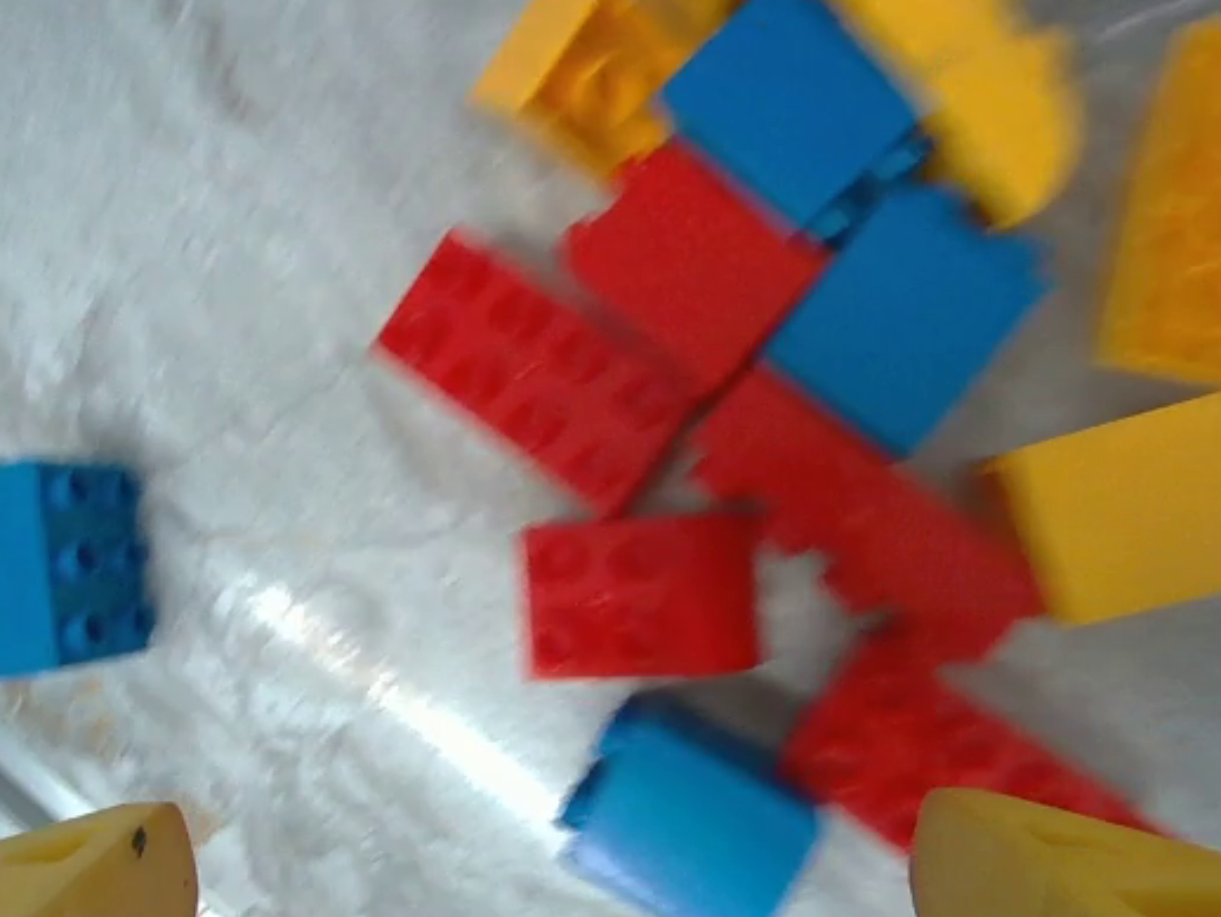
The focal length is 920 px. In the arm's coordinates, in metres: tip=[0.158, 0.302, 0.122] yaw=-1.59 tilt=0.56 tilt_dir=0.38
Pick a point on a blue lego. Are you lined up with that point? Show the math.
Blue lego: at (60, 552)
Spot straight below the gripper: (659, 710)
Gap right in the picture ≈ -0.131 m
Gap up in the picture ≈ 0.032 m
Picture right, in the arm's axes = (cos(yaw), sin(yaw)) = (cos(-1.59), sin(-1.59)) = (-0.019, -1.000)
Picture up, in the arm's axes = (-sin(yaw), cos(yaw)) = (1.000, -0.019)
Move = gap right × picture right + gap up × picture up = -0.131 × (-0.019, -1.000) + 0.032 × (1.000, -0.019) = (0.034, 0.130) m
Goal = tip + move = (0.158, 0.302) + (0.034, 0.130) = (0.192, 0.432) m
Distance to move = √(0.034² + 0.130²) = 0.134 m
Lined up (within 0.02 m)? 0.134 ≥ 0.02, so no
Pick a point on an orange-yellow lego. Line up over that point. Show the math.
Orange-yellow lego: at (1203, 305)
Spot straight below the gripper: (659, 710)
Gap right in the picture ≈ 0.097 m
Gap up in the picture ≈ 0.070 m
Picture right, in the arm's axes = (cos(yaw), sin(yaw)) = (cos(-1.59), sin(-1.59)) = (-0.019, -1.000)
Picture up, in the arm's axes = (-sin(yaw), cos(yaw)) = (1.000, -0.019)
Move = gap right × picture right + gap up × picture up = 0.097 × (-0.019, -1.000) + 0.070 × (1.000, -0.019) = (0.068, -0.098) m
Goal = tip + move = (0.158, 0.302) + (0.068, -0.098) = (0.226, 0.204) m
Distance to move = √(0.068² + (-0.098)²) = 0.119 m
Lined up before the move (within 0.02 m)? 0.119 ≥ 0.02, so no
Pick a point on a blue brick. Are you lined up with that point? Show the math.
Blue brick: at (913, 305)
Spot straight below the gripper: (659, 710)
Gap right in the picture ≈ 0.048 m
Gap up in the picture ≈ 0.072 m
Picture right, in the arm's axes = (cos(yaw), sin(yaw)) = (cos(-1.59), sin(-1.59)) = (-0.019, -1.000)
Picture up, in the arm's axes = (-sin(yaw), cos(yaw)) = (1.000, -0.019)
Move = gap right × picture right + gap up × picture up = 0.048 × (-0.019, -1.000) + 0.072 × (1.000, -0.019) = (0.071, -0.049) m
Goal = tip + move = (0.158, 0.302) + (0.071, -0.049) = (0.229, 0.253) m
Distance to move = √(0.071² + (-0.049)²) = 0.086 m
Lined up (within 0.02 m)? 0.086 ≥ 0.02, so no
